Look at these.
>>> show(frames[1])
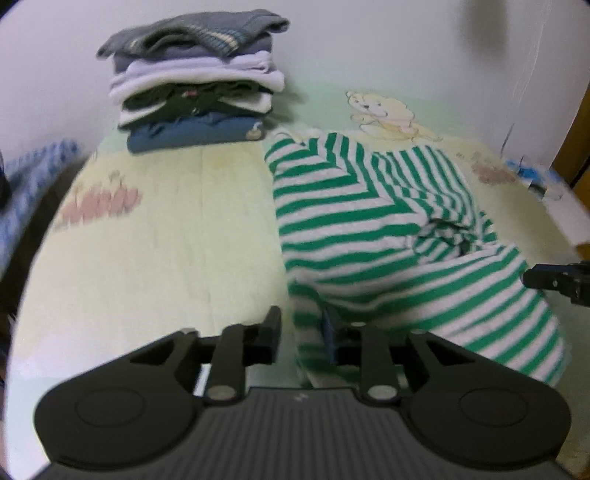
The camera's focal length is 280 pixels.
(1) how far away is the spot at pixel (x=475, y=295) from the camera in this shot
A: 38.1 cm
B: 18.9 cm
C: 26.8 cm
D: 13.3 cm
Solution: B
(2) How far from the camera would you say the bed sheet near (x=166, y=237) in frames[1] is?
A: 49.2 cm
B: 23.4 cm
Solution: B
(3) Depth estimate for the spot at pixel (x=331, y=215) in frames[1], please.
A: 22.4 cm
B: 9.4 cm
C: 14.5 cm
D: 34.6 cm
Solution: A
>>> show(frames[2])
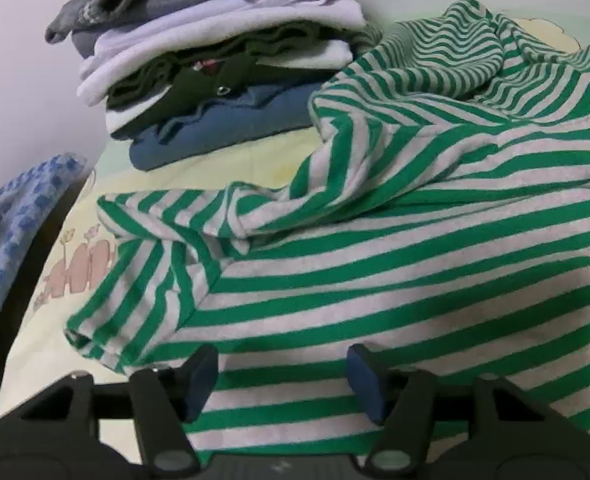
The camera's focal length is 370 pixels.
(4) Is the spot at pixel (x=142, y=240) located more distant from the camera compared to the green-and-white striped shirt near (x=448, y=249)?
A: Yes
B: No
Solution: A
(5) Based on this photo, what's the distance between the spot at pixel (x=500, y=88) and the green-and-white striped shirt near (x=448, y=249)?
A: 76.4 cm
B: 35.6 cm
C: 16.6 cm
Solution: C
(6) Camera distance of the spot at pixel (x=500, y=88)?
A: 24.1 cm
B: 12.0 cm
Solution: A
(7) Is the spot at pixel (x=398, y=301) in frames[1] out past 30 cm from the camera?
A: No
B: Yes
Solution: A
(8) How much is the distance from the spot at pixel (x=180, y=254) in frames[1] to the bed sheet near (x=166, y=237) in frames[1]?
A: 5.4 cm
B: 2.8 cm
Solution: B
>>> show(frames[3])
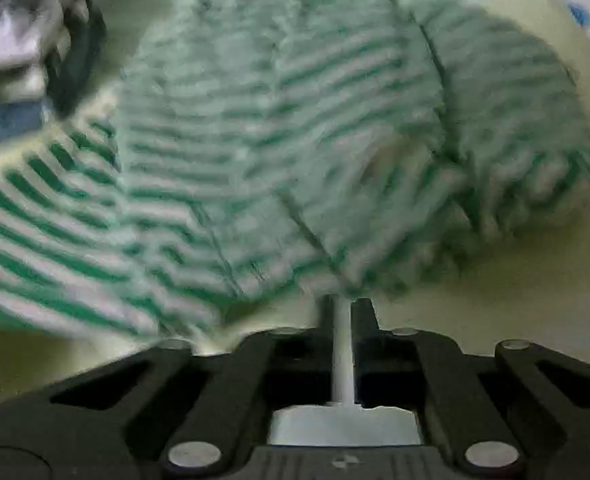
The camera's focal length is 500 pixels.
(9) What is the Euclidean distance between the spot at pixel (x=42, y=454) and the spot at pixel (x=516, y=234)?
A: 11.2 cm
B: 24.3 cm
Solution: B
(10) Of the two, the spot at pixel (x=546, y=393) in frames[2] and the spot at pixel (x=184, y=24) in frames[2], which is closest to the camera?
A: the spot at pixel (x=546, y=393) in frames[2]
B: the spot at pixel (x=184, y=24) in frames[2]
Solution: A
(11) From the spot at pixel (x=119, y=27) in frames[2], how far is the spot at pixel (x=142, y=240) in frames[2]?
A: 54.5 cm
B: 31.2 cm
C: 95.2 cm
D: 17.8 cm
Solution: D
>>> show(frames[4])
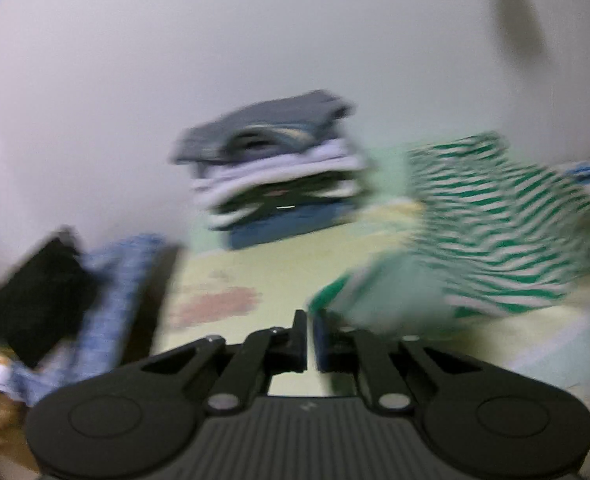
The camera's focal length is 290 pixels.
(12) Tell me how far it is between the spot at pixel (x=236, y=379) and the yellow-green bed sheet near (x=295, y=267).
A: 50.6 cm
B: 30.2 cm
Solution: B
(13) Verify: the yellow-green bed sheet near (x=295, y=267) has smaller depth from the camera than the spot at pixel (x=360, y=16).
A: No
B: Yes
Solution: B
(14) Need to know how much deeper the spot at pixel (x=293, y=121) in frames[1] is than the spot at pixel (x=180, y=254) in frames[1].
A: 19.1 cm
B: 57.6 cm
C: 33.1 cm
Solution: A
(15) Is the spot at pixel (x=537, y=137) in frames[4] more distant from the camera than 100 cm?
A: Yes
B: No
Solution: B
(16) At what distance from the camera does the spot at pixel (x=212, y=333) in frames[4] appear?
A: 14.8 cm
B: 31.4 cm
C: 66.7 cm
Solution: B
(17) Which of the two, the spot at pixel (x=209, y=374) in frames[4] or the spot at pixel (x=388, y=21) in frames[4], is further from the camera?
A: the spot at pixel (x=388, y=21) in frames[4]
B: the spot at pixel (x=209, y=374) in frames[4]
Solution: A
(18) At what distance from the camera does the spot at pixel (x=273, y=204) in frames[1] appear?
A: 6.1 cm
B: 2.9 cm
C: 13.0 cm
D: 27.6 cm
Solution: D
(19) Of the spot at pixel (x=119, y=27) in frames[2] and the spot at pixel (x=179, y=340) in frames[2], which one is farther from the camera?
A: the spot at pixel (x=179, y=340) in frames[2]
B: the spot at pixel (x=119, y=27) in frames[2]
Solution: B
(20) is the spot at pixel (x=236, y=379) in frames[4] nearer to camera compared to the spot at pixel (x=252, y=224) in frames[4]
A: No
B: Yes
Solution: B
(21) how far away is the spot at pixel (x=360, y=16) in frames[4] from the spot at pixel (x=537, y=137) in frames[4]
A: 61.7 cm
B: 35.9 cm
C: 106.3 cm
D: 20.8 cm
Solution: A
